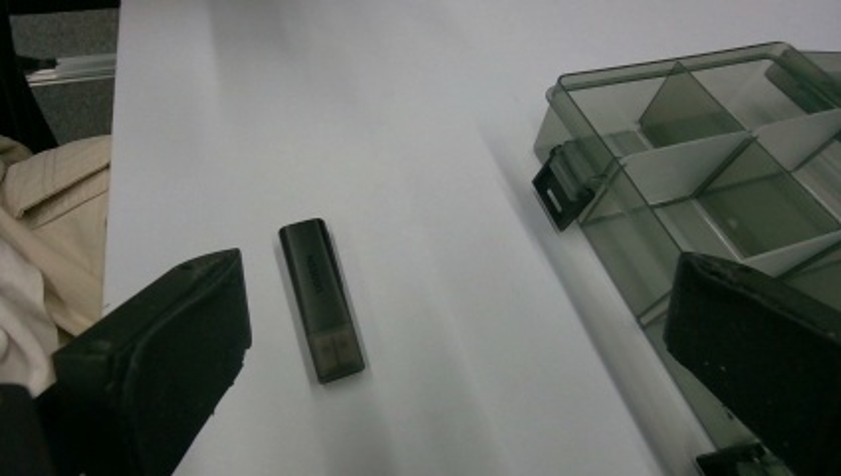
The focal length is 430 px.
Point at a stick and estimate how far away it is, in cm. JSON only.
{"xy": [320, 298], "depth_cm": 15.3}
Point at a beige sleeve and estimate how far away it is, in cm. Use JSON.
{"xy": [40, 219], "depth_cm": 25.0}
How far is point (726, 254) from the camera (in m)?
0.186
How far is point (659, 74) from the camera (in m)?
0.194
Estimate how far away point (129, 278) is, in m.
0.163
